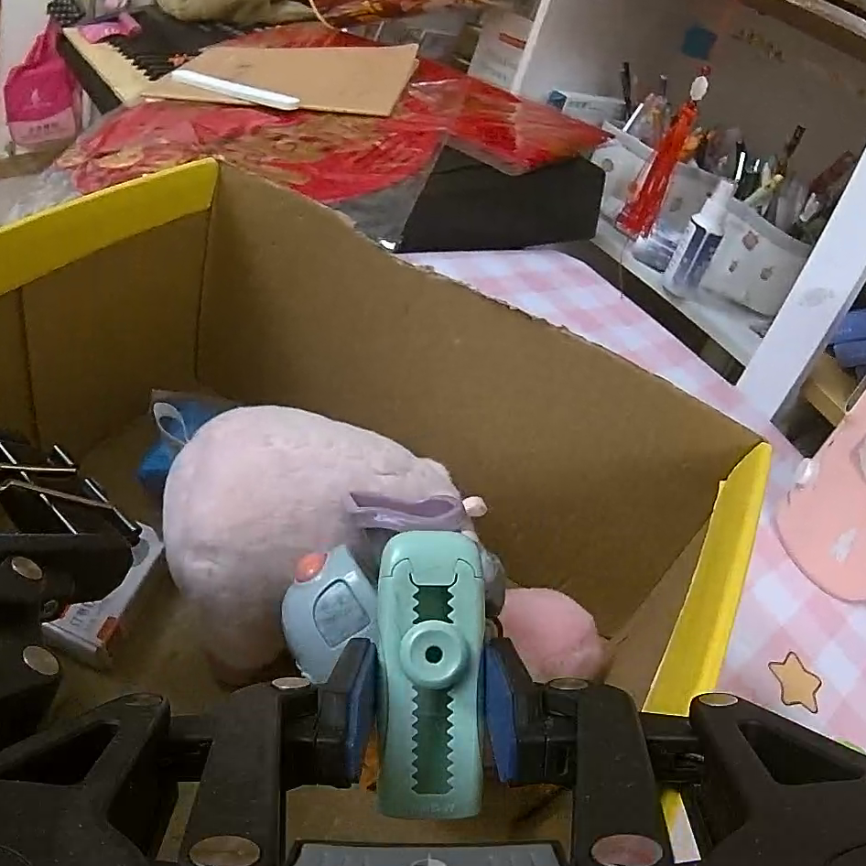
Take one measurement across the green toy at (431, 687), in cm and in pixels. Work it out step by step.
Real size ~ 5.8 cm
Endpoints: (431, 531), (431, 817)
Size in the image = 817 - 531 = 286 px
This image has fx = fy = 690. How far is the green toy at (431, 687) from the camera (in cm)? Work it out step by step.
Distance = focal length * real size / size in the image = 690 * 5.8 / 286 = 14.0 cm
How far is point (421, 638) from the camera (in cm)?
13.1
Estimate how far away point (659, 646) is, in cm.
17.4
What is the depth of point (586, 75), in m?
0.649
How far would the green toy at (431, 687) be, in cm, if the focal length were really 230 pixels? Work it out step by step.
Distance = focal length * real size / size in the image = 230 * 5.8 / 286 = 4.7 cm
